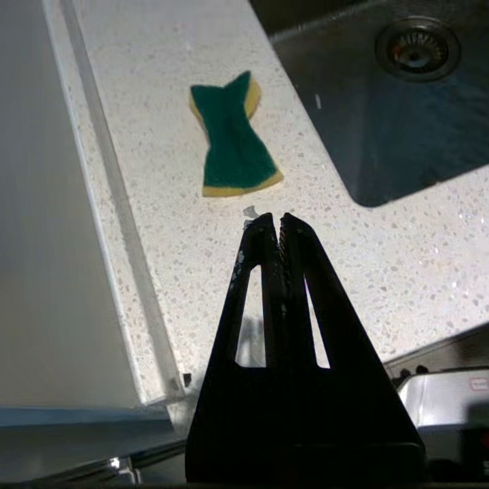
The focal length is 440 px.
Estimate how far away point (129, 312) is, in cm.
27.6
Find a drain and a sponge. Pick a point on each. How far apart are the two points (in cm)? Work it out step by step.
Drain: pixel (415, 45), depth ≈ 61.7 cm
Sponge: pixel (240, 172), depth ≈ 33.5 cm
Offset across the image ≈ 33.8 cm
Depth offset = 61.7 - 33.5 = 28.2 cm
Straight-line distance = √(offset across the image² + depth offset²) = √(33.8² + 28.2²) = 44.0 cm
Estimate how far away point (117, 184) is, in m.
0.342
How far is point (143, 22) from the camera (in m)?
0.416
